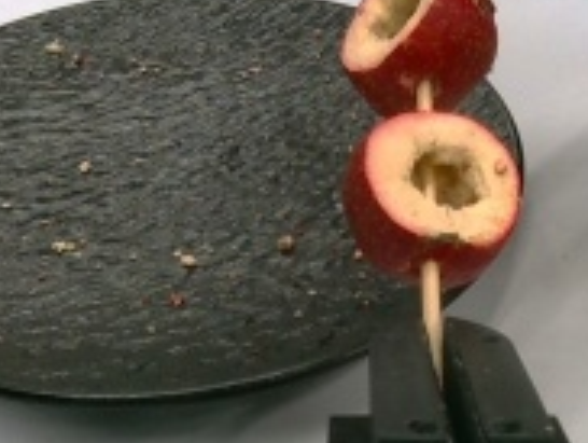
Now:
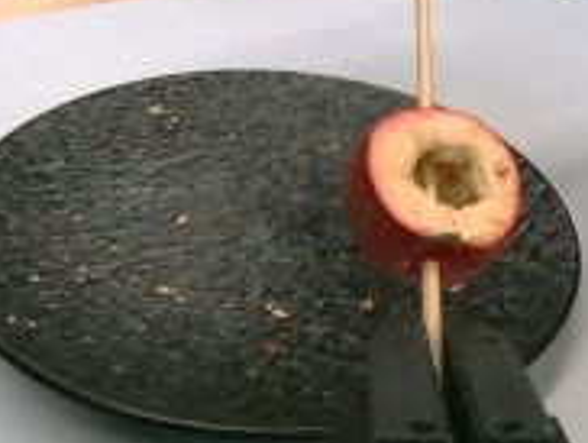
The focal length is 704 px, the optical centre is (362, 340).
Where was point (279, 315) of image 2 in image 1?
[188, 261]
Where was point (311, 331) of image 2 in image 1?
[224, 276]
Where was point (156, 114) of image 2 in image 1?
[55, 51]
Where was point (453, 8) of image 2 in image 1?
out of view
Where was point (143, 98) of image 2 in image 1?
[40, 34]
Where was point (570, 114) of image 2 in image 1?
[526, 9]
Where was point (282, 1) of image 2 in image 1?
out of view
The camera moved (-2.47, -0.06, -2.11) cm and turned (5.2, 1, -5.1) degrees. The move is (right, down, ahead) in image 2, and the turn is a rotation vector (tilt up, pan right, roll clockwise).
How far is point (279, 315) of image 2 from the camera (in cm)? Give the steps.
Match in image 1: (188, 261)
Lens distortion: small
Without the rotation = (188, 261) rotated by (-5.2, -1, 5.1) degrees = (181, 309)
Disparity in x = 181 − 279 = -98 px
Pixels from centre = 181 − 362 = -181 px
Depth = (focal length × move right − pixels from centre × move ahead) / disparity = (704 × (-2.47) − (-181) × (-2.11)) / (-98) = (-1738.88 − 381.91) / (-98) = -2120.79 / (-98) = 21.6 cm
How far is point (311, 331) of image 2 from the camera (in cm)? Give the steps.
Match in image 1: (224, 276)
Lens distortion: small
Without the rotation = (224, 276) rotated by (-5.2, -1, 5.1) degrees = (215, 327)
Disparity in x = 215 − 311 = -96 px
Pixels from centre = 215 − 362 = -147 px
Depth = (focal length × move right − pixels from centre × move ahead) / disparity = (704 × (-2.47) − (-147) × (-2.11)) / (-96) = (-1738.88 − 310.17) / (-96) = -2049.05 / (-96) = 21.3 cm
